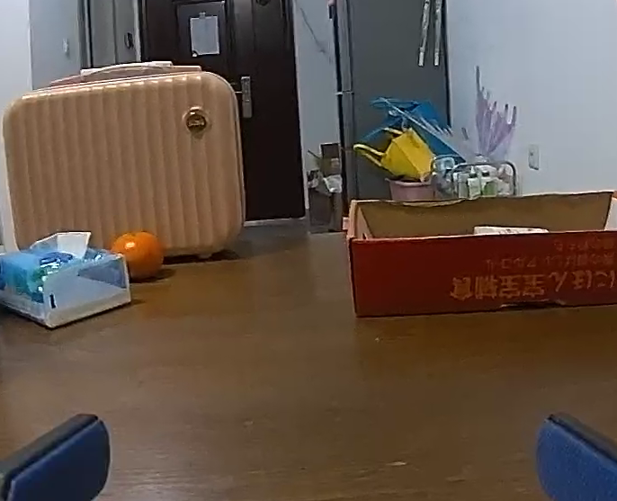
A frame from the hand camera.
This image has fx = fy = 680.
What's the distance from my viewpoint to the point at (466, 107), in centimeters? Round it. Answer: 307 cm, roughly.
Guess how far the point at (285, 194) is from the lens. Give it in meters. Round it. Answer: Looks like 5.27 m.
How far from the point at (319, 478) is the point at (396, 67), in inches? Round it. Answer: That's roughly 128 in.
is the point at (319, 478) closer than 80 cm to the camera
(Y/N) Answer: Y
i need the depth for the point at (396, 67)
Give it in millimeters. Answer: Estimated at 3369 mm.
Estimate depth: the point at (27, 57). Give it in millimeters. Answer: The depth is 2806 mm.
